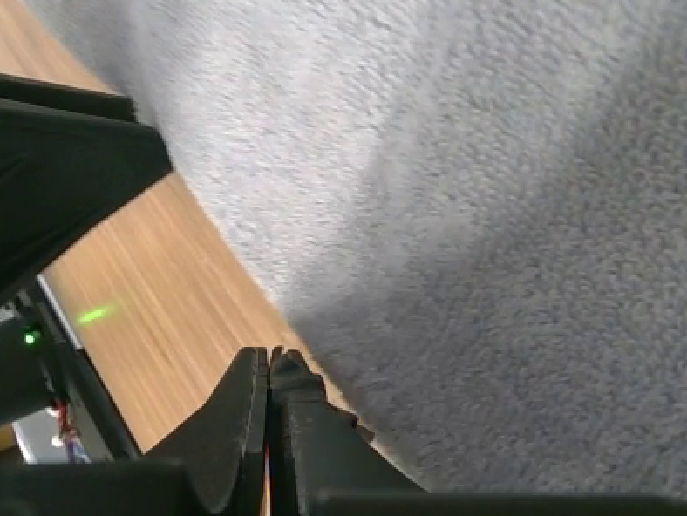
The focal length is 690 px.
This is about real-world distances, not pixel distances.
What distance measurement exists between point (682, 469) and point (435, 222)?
0.162 feet

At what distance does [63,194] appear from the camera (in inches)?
6.61

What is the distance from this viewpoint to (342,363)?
0.150m

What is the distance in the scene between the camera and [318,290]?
5.78 inches

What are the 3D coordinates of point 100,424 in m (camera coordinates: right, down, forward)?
(-0.138, 0.094, 0.373)

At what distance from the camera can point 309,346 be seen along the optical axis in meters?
0.161

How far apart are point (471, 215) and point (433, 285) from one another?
17mm

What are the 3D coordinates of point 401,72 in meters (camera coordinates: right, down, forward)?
(0.009, -0.029, 0.109)

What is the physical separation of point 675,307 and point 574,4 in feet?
0.128

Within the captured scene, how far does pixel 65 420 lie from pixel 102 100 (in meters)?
0.308

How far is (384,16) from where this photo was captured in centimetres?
10.8

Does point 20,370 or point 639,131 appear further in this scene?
point 20,370

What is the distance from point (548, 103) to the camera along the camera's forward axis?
0.092 m

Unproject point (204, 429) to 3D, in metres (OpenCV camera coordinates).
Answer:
(-0.019, 0.024, 0.093)

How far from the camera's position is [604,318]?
0.315 feet

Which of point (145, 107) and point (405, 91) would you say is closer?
point (405, 91)

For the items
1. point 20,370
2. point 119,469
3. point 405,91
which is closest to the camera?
point 119,469

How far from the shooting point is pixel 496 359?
113mm

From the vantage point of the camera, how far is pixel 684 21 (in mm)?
76

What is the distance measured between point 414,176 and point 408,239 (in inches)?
0.46

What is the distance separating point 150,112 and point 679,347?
0.465ft

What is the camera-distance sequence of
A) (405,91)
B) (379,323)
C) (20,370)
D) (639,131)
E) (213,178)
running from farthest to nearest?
(20,370) → (213,178) → (379,323) → (405,91) → (639,131)

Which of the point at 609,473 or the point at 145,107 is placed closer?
the point at 609,473
